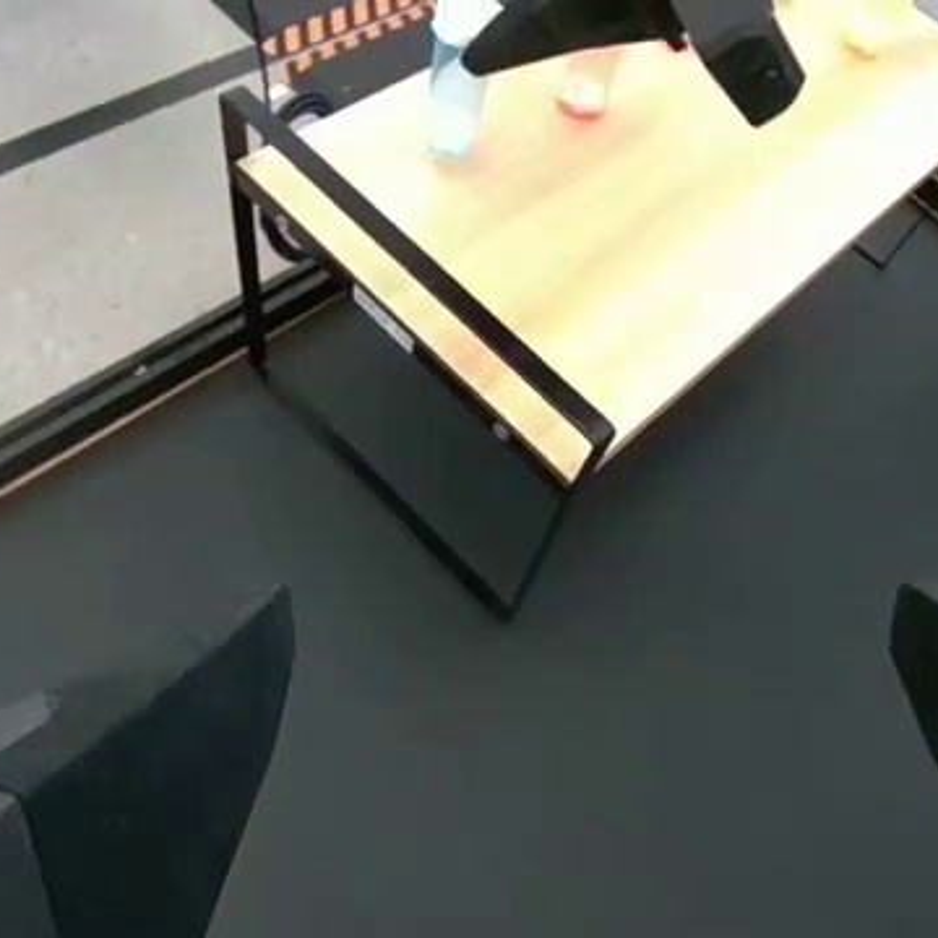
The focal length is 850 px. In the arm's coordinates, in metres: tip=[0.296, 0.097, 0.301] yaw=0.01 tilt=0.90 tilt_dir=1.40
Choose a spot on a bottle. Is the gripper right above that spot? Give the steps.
Bottle: pixel (462, 113)
Spot straight below the gripper: (379, 866)
Offset right in the image ≈ -0.001 m
Offset up in the image ≈ 0.261 m
Image right, in the arm's axes = (cos(yaw), sin(yaw)) = (cos(0.01), sin(0.01)) = (1.000, 0.010)
Image up, in the arm's axes = (-sin(yaw), cos(yaw)) = (-0.010, 1.000)
Move = offset right × image right + offset up × image up = -0.001 × (1.000, 0.010) + 0.261 × (-0.010, 1.000) = (-0.004, 0.261) m
Goal = tip + move = (0.296, 0.097) + (-0.004, 0.261) = (0.292, 0.358) m
Length of the move = √((-0.004)² + 0.261²) = 0.261 m
Lined up (within 0.02 m)? 0.261 ≥ 0.02, so no
